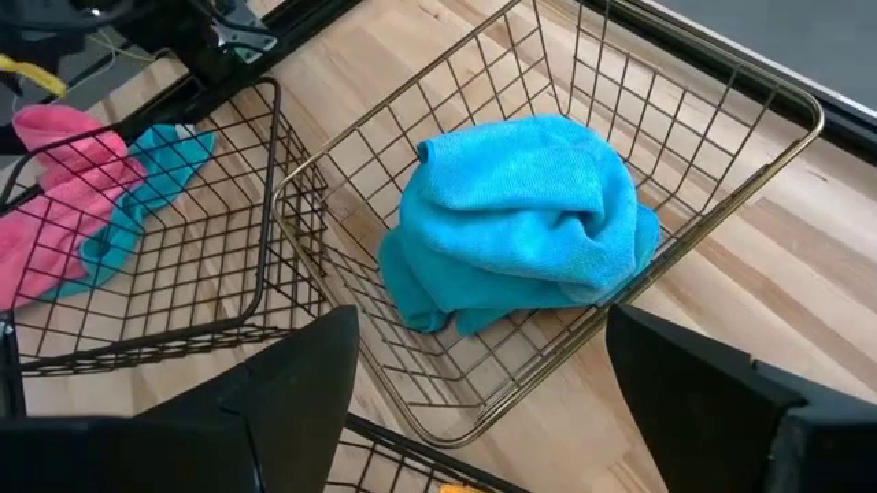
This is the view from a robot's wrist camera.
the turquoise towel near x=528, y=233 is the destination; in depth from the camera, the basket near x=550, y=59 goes closer
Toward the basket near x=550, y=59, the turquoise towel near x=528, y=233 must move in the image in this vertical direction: up.
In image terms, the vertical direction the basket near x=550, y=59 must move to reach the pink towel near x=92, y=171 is down.
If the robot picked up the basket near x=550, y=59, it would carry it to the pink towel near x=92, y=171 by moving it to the left in the frame.
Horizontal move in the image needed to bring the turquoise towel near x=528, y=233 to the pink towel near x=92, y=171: left.
